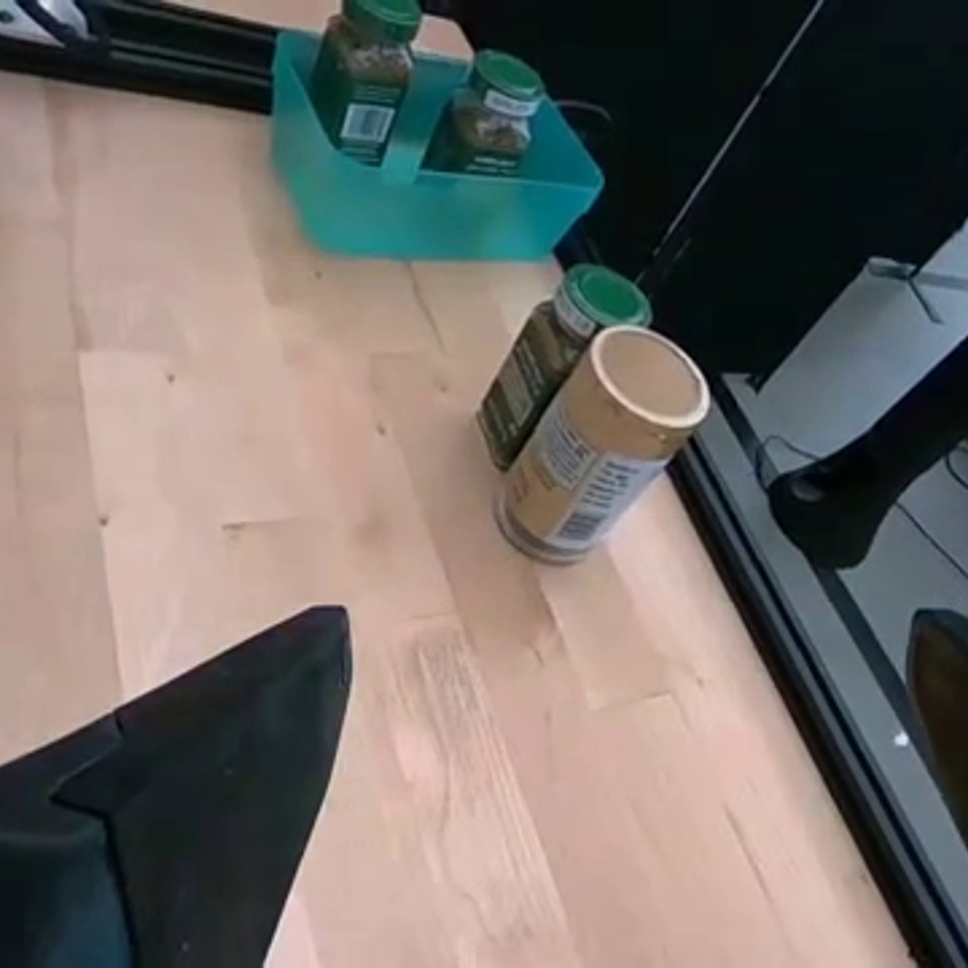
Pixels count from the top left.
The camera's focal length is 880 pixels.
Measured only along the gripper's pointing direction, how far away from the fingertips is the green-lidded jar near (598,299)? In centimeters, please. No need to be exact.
31 centimeters.
